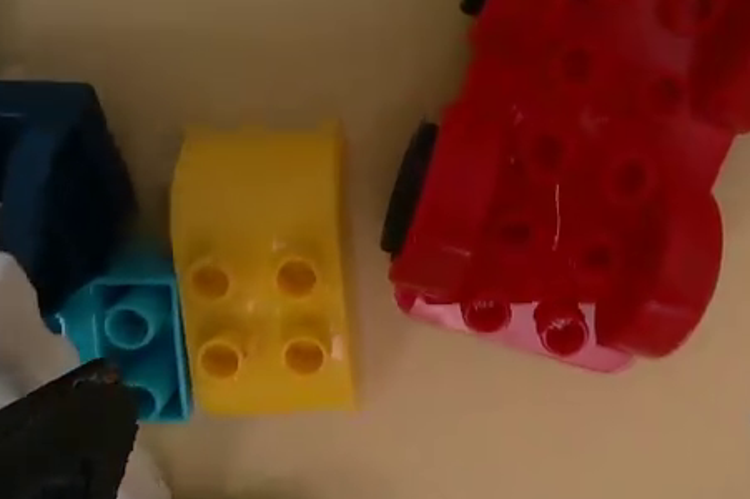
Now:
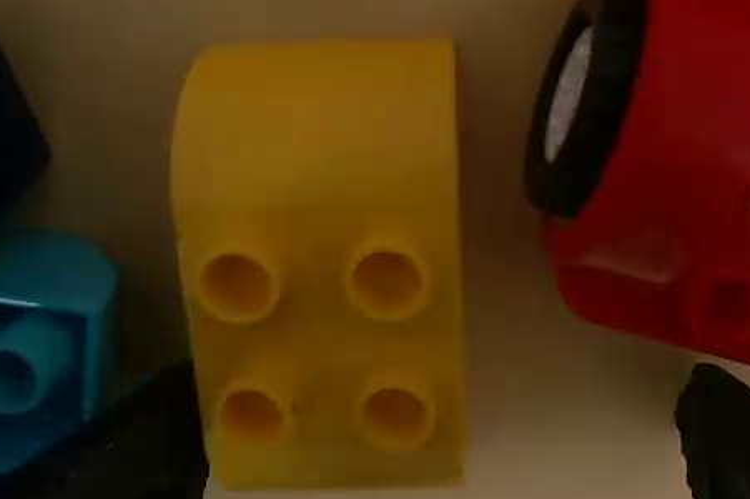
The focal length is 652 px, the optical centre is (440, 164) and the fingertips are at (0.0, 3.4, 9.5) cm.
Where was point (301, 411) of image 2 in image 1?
[250, 357]
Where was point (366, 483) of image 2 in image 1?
[291, 403]
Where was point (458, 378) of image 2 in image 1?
[344, 337]
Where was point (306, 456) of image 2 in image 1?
[255, 387]
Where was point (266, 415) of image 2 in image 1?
[230, 360]
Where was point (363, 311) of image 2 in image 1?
[284, 297]
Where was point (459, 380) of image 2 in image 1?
[345, 339]
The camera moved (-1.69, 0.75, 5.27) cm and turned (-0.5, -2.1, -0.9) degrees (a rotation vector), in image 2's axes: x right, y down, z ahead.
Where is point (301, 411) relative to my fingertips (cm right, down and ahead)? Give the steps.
Match in image 1: (250, 357)
Lens distortion: small
Corrected for the turn = (250, 357) rotated by (0.5, 2.1, 0.9) degrees = (273, 346)
Disparity in y = 346 − 411 = -65 px
Pixels from centre = 346 − 164 = 182 px
Depth = (focal length × move down − pixels from centre × move ahead) ÷ disparity = (652 × 0.75 − 182 × 5.27) ÷ (-65) = (489 − 959.14) ÷ (-65) = -470.14 ÷ (-65) = 7.2 cm
Right of the camera = (x − centre x) × depth ÷ focal length = (301 − 440) × 7.2 ÷ 652 = -1.5 cm
Down from the camera = (y − centre y) × depth ÷ focal length = (411 − 164) × 7.2 ÷ 652 = 2.7 cm
Offset = (right, down, depth) − fingertips = (-1.5, 2.7, 7.2) − (0.0, 3.4, 9.5) = (-1.5, -0.7, -2.3) cm
Between the fingers? maybe
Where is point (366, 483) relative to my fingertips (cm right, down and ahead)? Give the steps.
Match in image 1: (291, 403)
Lens distortion: small
Corrected for the turn = (291, 403) rotated by (0.5, 2.1, 0.9) degrees = (313, 393)
Disparity in y = 393 − 483 = -90 px
Pixels from centre = 393 − 164 = 229 px
Depth = (focal length × move down − pixels from centre × move ahead) ÷ disparity = (652 × 0.75 − 229 × 5.27) ÷ (-90) = (489 − 1206.83) ÷ (-90) = -717.83 ÷ (-90) = 8.0 cm
Right of the camera = (x − centre x) × depth ÷ focal length = (366 − 440) × 8.0 ÷ 652 = -0.9 cm
Down from the camera = (y − centre y) × depth ÷ focal length = (483 − 164) × 8.0 ÷ 652 = 3.9 cm
Offset = (right, down, depth) − fingertips = (-0.9, 3.9, 8.0) − (0.0, 3.4, 9.5) = (-0.9, 0.5, -1.5) cm
Between the fingers? yes
